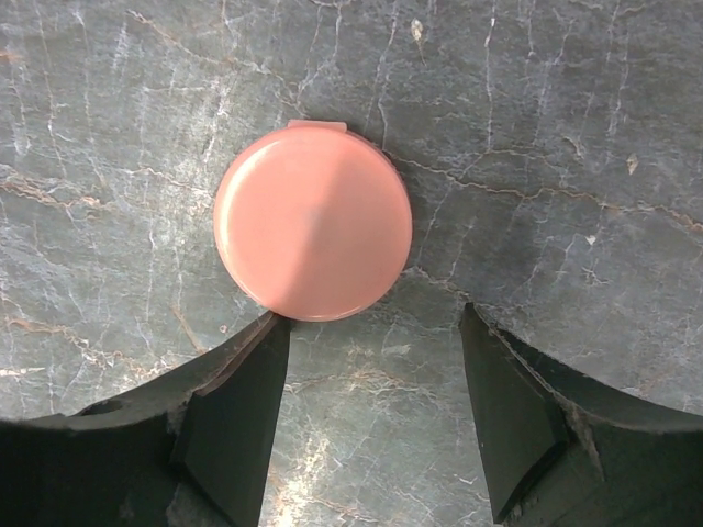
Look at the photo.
**Now determine: pixel (x=447, y=369) or pixel (x=388, y=139), which is farther from the camera?**
Pixel (x=447, y=369).

**Estimate depth: pixel (x=553, y=461).**
2.8 inches.

**Report the depth difference of pixel (x=431, y=182) with respect to pixel (x=246, y=346).**
1.2 inches.

**From the camera, how far is pixel (x=598, y=86)?**
5.0 inches.

**Quick one: depth of pixel (x=478, y=368)?**
5.0 inches.

